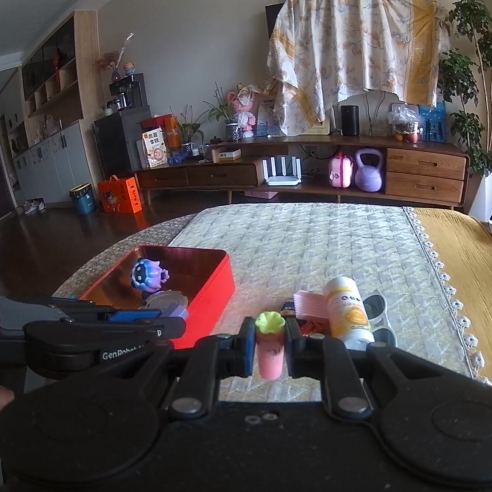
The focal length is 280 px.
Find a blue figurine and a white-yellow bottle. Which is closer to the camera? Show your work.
Blue figurine: pixel (149, 275), depth ≈ 39.7 cm
White-yellow bottle: pixel (349, 321), depth ≈ 28.5 cm
Comparison: 28.5 < 39.7
Closer to the camera: white-yellow bottle
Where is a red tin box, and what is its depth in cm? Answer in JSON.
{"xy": [201, 263], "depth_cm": 43.0}
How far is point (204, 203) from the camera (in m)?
2.14
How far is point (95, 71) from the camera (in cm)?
200.2
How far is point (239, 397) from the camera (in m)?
0.27
